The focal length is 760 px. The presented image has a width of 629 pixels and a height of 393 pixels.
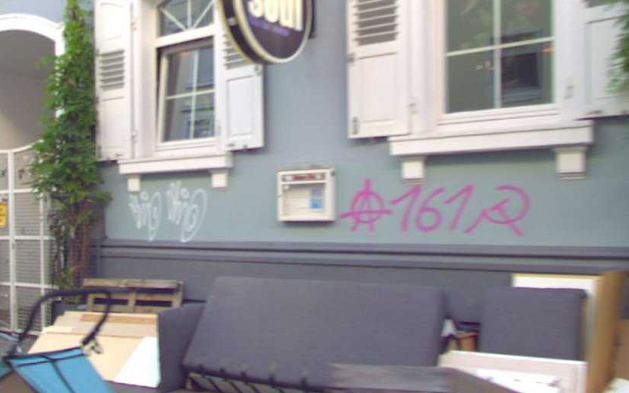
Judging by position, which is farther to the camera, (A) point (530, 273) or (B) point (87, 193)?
(B) point (87, 193)

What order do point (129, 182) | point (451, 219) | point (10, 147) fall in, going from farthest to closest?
point (10, 147), point (129, 182), point (451, 219)

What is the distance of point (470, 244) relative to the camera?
5.80 metres

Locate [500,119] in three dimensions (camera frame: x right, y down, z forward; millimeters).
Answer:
(1328, -542, 5832)

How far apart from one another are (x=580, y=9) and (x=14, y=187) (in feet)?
22.2

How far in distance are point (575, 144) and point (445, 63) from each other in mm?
1216

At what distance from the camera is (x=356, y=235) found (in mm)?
6316

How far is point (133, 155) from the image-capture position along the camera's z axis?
7636mm

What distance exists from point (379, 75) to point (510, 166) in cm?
123

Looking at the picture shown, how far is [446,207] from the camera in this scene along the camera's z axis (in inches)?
232

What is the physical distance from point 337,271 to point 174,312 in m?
1.76

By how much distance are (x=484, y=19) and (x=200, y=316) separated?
10.2 ft

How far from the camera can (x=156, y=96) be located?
7.72 m

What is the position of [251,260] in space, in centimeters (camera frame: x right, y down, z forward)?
(-57, 55, 675)

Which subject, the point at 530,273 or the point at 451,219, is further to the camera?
the point at 451,219

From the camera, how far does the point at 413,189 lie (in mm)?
6024

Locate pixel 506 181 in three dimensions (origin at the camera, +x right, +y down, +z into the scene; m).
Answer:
(1.33, -0.10, 5.65)

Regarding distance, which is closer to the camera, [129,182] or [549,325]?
[549,325]

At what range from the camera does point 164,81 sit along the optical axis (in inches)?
308

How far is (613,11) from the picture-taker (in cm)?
521

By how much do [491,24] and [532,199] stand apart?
1348 mm

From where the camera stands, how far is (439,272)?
5834 millimetres

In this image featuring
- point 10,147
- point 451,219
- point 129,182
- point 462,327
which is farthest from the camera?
point 10,147
